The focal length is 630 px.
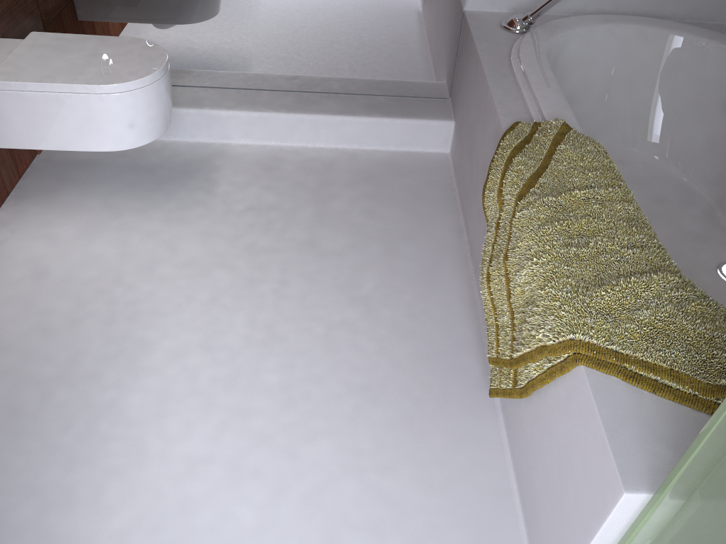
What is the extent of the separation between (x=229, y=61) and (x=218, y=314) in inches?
41.3

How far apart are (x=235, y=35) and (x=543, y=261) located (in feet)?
4.96

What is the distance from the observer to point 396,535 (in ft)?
4.11

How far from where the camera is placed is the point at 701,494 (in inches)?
30.6

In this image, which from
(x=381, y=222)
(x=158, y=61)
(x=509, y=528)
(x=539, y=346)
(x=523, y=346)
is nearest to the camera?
(x=539, y=346)

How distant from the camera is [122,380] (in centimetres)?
149

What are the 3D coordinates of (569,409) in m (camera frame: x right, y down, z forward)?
(0.35, 0.23, 1.06)

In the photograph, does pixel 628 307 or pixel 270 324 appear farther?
pixel 270 324

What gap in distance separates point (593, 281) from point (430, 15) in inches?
54.0

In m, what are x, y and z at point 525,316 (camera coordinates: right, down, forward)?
(0.31, 0.09, 1.21)

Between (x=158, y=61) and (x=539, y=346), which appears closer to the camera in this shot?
(x=539, y=346)

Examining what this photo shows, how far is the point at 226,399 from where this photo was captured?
1469 millimetres

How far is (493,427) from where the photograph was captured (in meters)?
1.45

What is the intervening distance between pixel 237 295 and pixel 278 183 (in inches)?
21.3

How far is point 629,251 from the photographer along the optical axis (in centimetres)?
113

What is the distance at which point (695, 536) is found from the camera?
787mm

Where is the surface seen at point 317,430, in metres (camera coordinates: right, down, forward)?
(-0.10, 0.36, 1.42)

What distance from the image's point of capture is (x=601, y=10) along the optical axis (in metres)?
2.16

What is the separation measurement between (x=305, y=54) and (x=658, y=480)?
1834 millimetres

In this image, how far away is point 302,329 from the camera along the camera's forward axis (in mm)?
1645

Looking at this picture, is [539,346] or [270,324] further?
[270,324]

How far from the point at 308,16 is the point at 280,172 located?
54 centimetres

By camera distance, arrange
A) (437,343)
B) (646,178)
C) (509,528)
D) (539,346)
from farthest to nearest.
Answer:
1. (646,178)
2. (437,343)
3. (509,528)
4. (539,346)
